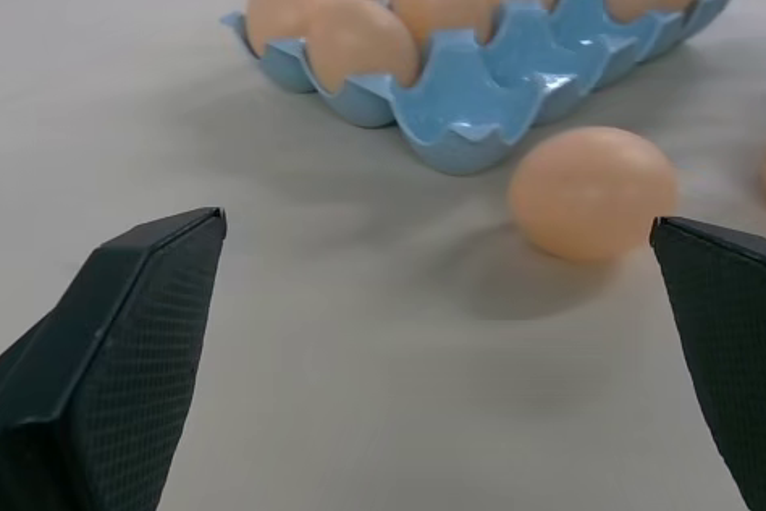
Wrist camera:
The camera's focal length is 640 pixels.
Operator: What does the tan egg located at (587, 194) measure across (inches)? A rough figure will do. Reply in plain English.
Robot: Looks like 2 inches.
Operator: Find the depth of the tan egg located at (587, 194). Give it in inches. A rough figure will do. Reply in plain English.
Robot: Maybe 7 inches.
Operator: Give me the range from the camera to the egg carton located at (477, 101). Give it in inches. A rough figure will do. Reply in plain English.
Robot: The depth is 9 inches.
